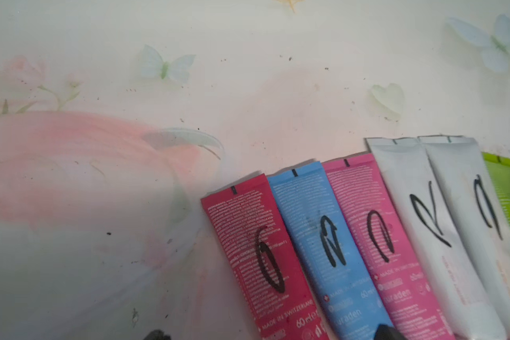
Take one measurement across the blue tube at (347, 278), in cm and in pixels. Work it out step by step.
Actual span ≈ 3.5 cm
Edges: (315, 293), (367, 270)
Span in the image = √((367 − 315)² + (293 − 270)²) = 57 px
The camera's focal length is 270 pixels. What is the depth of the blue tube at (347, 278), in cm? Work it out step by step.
Depth = focal length × actual span / span in the image = 270 × 3.5 / 57 = 16.6 cm
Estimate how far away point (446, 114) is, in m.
0.25
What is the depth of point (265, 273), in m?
0.15
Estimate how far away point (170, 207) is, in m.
0.17
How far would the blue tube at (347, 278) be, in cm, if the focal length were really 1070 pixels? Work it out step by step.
Depth = focal length × actual span / span in the image = 1070 × 3.5 / 57 = 65.7 cm
